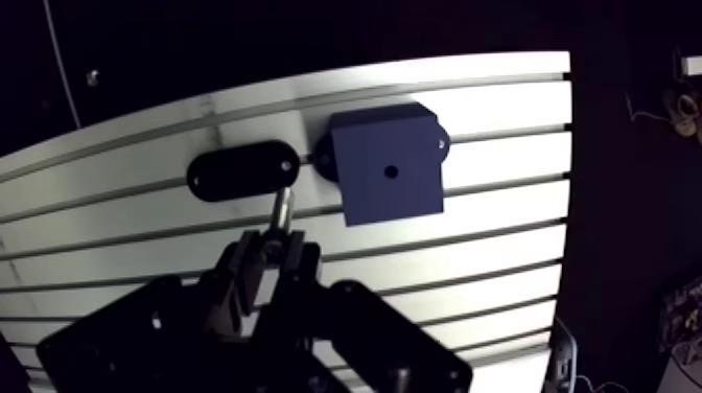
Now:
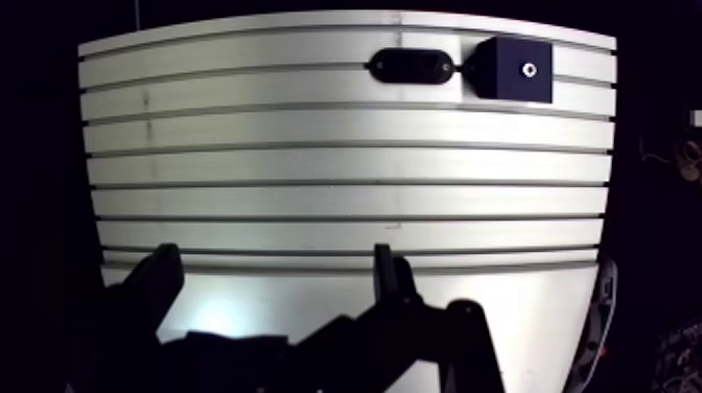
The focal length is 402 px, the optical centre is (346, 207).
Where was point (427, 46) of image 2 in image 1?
[258, 137]
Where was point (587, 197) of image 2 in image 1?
[533, 279]
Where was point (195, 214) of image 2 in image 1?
hidden
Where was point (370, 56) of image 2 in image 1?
[185, 169]
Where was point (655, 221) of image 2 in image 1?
[651, 182]
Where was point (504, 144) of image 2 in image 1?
[395, 245]
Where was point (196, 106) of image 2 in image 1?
[40, 246]
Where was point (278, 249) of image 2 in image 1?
hidden
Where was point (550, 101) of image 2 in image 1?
[440, 208]
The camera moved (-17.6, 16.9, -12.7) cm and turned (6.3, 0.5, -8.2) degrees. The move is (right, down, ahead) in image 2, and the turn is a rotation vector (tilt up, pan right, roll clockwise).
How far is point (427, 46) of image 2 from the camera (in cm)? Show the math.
Same point in image 1: (258, 137)
Lens distortion: too large to triangulate
Depth by eye ≈ 47.0 cm
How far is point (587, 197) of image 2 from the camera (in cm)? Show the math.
Same point in image 1: (533, 279)
Lens distortion: too large to triangulate
Depth by eye ≈ 52.0 cm
